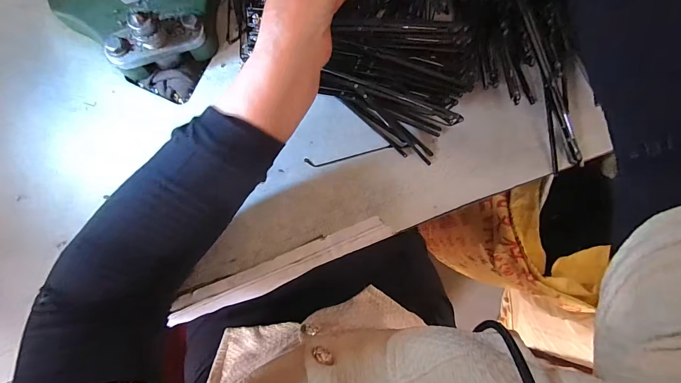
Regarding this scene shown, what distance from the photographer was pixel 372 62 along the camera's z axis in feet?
0.95

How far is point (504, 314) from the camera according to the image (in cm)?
104.1

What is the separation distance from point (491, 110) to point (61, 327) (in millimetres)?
373

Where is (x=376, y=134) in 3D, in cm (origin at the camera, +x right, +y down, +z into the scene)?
(3.4, -5.4, 31.2)

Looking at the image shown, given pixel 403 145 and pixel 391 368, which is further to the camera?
pixel 403 145

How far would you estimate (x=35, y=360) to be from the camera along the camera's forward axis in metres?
0.19

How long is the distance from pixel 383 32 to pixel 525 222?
38.9 centimetres

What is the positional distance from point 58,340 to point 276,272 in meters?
0.14

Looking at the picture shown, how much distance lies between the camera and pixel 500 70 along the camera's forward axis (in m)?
0.32

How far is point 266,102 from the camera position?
202 mm

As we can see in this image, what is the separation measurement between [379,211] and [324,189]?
5.4cm

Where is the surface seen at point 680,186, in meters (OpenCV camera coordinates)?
(0.215, -0.003, 0.211)

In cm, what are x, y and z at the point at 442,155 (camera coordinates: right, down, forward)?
(9.7, -3.4, 31.7)

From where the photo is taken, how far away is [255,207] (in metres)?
0.29

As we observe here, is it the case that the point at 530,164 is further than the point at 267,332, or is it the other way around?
the point at 267,332

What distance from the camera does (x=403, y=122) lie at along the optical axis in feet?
1.02

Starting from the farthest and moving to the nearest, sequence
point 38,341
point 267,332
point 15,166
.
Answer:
1. point 267,332
2. point 15,166
3. point 38,341

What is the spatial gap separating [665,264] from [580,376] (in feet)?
0.24

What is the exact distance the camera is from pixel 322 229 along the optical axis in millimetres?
299

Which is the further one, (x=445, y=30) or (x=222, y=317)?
(x=222, y=317)

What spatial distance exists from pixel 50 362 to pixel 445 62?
352 millimetres

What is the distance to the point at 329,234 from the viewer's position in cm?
29.9

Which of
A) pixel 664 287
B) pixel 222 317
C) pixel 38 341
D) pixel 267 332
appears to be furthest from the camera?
pixel 222 317
